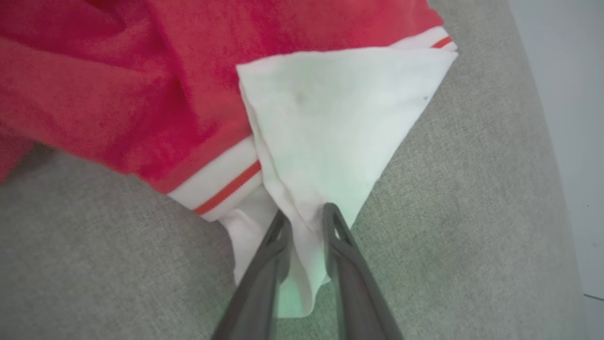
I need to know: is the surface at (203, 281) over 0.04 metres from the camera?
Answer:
Yes.
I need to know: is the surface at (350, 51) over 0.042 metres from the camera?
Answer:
Yes.
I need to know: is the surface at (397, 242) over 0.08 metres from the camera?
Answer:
Yes.
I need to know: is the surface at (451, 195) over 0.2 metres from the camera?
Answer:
No.
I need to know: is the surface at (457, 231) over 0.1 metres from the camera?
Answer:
Yes.
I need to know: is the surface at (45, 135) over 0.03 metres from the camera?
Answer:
Yes.
